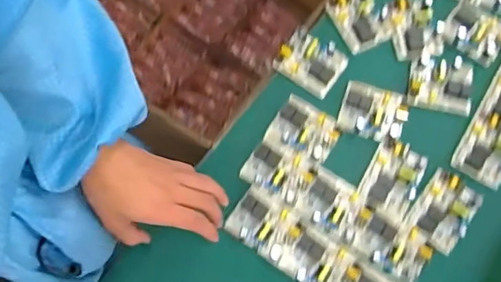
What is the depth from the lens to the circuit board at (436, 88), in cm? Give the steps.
Edges: (408, 85), (472, 85)
Actual span across the view ≈ 8.2 cm
Span in pixels = 472 − 408 = 64 px
Focal length ≈ 500 px
Depth = focal length × actual span / span in pixels = 500 × 8.2 / 64 = 64.1 cm
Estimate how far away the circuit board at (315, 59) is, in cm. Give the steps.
Edges: (282, 44), (336, 81)
Actual span across the view ≈ 8.5 cm
Span in pixels = √((336 − 282)² + (81 − 44)²) = 65 px
Depth = focal length × actual span / span in pixels = 500 × 8.5 / 65 = 65.4 cm
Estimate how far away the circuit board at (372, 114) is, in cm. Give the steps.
Edges: (342, 101), (407, 120)
Actual span across the view ≈ 8.6 cm
Span in pixels = √((407 − 342)² + (120 − 101)²) = 68 px
Depth = focal length × actual span / span in pixels = 500 × 8.6 / 68 = 63.2 cm
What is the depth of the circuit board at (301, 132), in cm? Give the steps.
Edges: (275, 115), (332, 148)
Actual span across the view ≈ 8.2 cm
Span in pixels = √((332 − 275)² + (148 − 115)²) = 66 px
Depth = focal length × actual span / span in pixels = 500 × 8.2 / 66 = 62.1 cm
